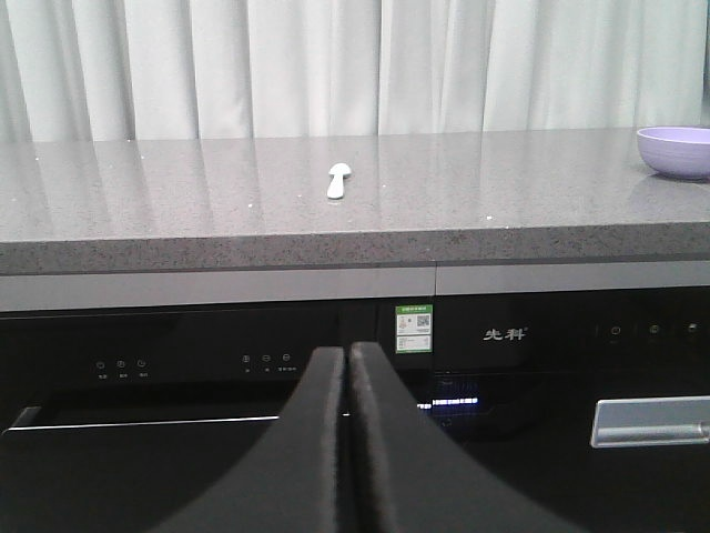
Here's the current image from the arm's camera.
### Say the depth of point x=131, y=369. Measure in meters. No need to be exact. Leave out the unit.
0.68

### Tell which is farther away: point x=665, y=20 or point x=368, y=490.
point x=665, y=20

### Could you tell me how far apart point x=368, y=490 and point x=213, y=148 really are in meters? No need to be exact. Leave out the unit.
1.07

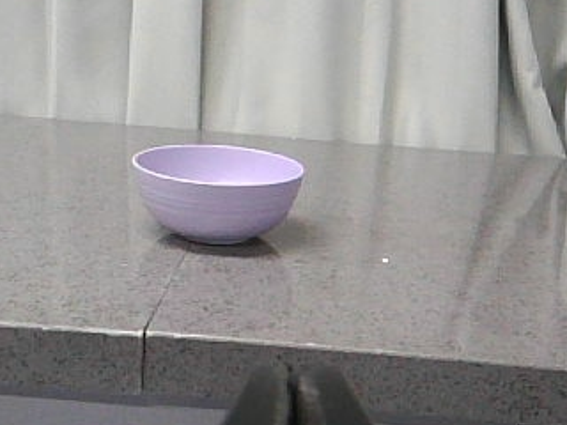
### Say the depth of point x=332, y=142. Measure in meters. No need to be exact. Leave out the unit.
1.12

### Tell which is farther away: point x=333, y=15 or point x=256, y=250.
point x=333, y=15

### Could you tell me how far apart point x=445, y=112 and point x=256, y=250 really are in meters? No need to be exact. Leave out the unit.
0.53

